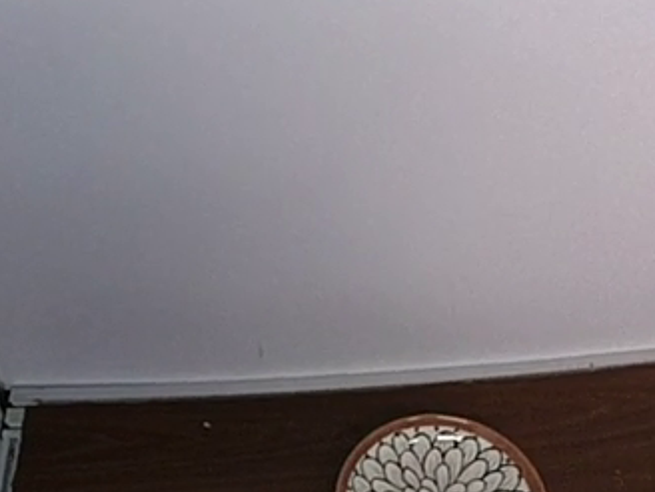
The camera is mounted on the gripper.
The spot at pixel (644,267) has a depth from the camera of 72.9 centimetres.
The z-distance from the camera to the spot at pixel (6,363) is 67.9 centimetres.
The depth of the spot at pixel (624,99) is 58.3 centimetres.
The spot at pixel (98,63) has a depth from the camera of 49.0 centimetres.
